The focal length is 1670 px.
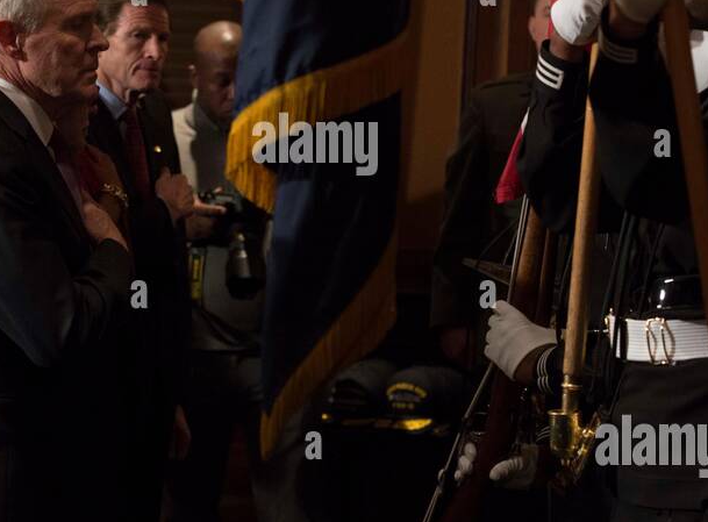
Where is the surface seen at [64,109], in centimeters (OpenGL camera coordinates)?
(-49, 26, -284)

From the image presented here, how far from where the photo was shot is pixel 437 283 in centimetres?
436

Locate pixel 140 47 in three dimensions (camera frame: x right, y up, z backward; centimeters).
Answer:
(-48, 48, -374)

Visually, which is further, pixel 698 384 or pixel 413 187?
pixel 413 187

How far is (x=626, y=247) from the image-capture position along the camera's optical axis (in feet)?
8.50

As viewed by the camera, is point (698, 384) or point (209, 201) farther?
point (209, 201)

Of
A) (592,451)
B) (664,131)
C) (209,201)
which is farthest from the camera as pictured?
(209,201)

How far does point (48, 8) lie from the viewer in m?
2.74

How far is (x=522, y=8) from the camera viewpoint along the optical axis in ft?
16.0

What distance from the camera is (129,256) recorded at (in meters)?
2.75

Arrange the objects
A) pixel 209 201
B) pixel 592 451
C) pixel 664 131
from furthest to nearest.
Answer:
pixel 209 201 > pixel 592 451 > pixel 664 131

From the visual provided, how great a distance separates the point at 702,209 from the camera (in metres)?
1.93

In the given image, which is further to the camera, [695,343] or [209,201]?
[209,201]

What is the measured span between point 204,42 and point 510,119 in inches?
35.2

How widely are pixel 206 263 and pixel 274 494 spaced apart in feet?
2.06

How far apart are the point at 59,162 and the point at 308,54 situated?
0.72 meters

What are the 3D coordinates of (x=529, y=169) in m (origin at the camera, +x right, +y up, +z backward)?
(0.27, 0.14, -2.61)

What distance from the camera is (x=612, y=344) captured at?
2.67 metres

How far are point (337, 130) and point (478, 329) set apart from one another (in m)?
1.90

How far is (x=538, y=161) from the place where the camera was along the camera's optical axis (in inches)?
102

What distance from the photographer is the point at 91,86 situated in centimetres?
287

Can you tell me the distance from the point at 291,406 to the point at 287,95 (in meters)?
0.43

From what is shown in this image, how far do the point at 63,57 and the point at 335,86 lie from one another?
0.64 meters
